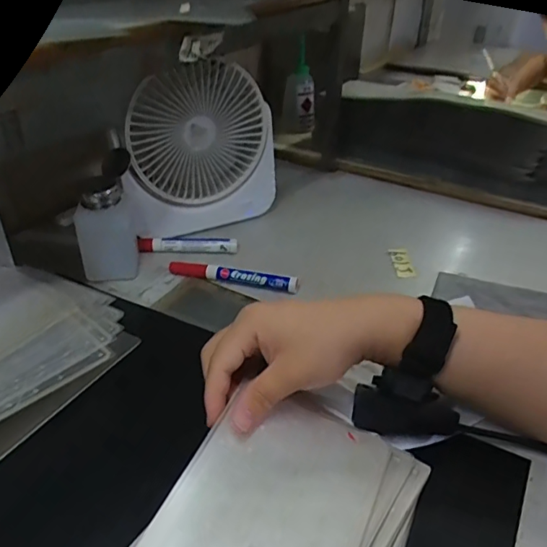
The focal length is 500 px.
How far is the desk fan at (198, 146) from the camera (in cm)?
56.0
